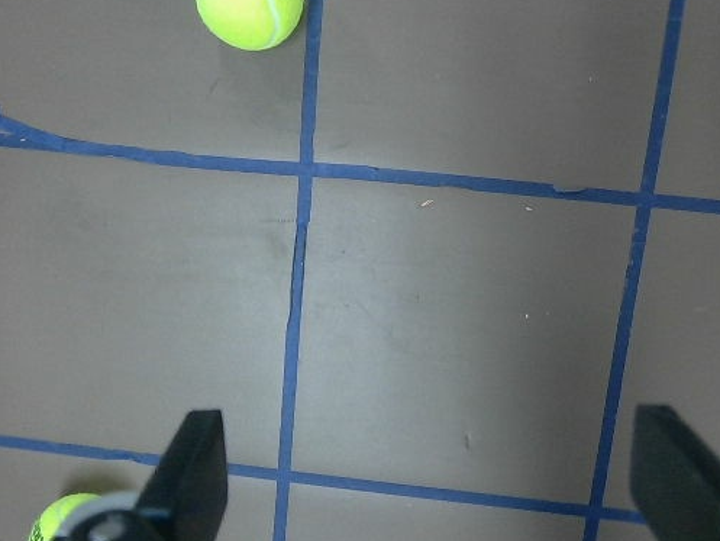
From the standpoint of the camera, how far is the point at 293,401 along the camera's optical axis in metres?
0.521

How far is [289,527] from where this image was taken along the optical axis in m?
0.543

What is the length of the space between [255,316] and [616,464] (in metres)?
0.293

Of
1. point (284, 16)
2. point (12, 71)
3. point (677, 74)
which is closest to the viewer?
point (284, 16)

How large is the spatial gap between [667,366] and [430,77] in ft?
0.882

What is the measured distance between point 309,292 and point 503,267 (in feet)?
0.468

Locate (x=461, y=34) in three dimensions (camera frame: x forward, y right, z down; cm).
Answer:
(45.5, 6.9, -16.1)

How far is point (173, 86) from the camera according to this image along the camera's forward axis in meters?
0.480

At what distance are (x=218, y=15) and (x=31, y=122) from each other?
179 mm

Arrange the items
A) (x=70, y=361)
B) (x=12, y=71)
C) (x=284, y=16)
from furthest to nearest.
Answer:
(x=70, y=361) > (x=12, y=71) > (x=284, y=16)

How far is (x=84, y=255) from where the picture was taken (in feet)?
1.680

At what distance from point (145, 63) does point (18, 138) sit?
112 millimetres

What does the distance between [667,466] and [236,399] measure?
43.2 cm

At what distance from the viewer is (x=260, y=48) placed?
0.437 m

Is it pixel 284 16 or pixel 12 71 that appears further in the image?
pixel 12 71

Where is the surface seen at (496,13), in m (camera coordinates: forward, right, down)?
(0.450, 0.092, -0.173)

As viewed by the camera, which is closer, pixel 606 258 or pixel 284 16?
pixel 284 16

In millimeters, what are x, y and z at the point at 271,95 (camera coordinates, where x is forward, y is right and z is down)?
(475, -62, -123)

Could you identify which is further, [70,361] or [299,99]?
[70,361]

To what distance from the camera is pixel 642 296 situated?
0.480 m

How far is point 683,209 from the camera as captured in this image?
0.465 meters

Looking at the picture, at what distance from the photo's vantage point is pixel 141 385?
529 mm

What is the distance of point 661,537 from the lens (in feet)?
0.423
